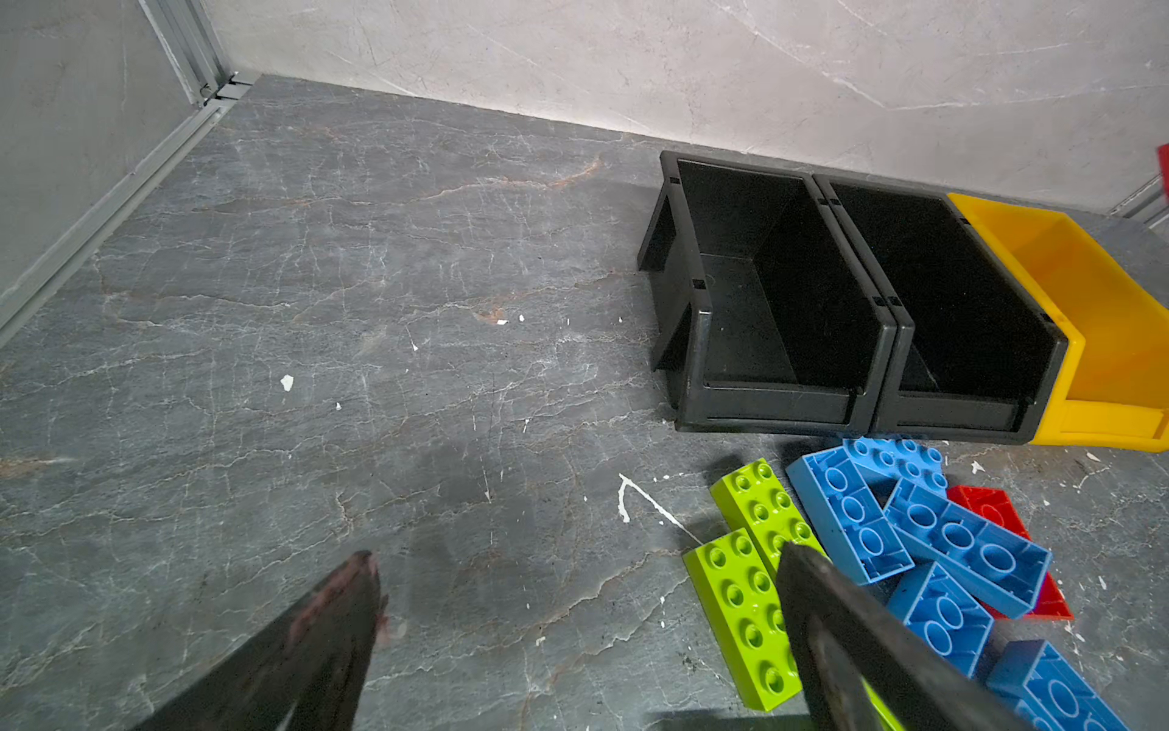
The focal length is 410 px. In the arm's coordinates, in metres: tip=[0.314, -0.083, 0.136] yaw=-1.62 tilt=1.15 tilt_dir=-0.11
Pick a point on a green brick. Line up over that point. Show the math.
Green brick: at (752, 501)
Where the gripper would land: (540, 647)
Error right in the picture: about 0.112 m
Error up in the picture: about 0.062 m
Picture right, in the arm's axes = (cos(yaw), sin(yaw)) = (cos(-1.62), sin(-1.62)) = (-0.049, -0.999)
Picture up, in the arm's axes = (-sin(yaw), cos(yaw)) = (0.999, -0.049)
Move = error right * picture right + error up * picture up = 0.112 * (-0.049, -0.999) + 0.062 * (0.999, -0.049) = (0.056, -0.115) m
New position = tip + move = (0.314, -0.083) + (0.056, -0.115) = (0.370, -0.198) m
Length of the move = sqrt(0.056^2 + (-0.115)^2) = 0.128 m
Lined up before the move (within 0.02 m)? 0.128 >= 0.02, so no
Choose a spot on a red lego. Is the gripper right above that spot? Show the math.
Red lego: at (984, 501)
Where the gripper would land: (540, 647)
Error right in the picture: about 0.275 m
Error up in the picture: about 0.072 m
Picture right, in the arm's axes = (cos(yaw), sin(yaw)) = (cos(-1.62), sin(-1.62)) = (-0.049, -0.999)
Picture up, in the arm's axes = (-sin(yaw), cos(yaw)) = (0.999, -0.049)
Move = error right * picture right + error up * picture up = 0.275 * (-0.049, -0.999) + 0.072 * (0.999, -0.049) = (0.058, -0.278) m
New position = tip + move = (0.314, -0.083) + (0.058, -0.278) = (0.372, -0.361) m
Length of the move = sqrt(0.058^2 + (-0.278)^2) = 0.284 m
Lined up (within 0.02 m)? 0.284 >= 0.02, so no
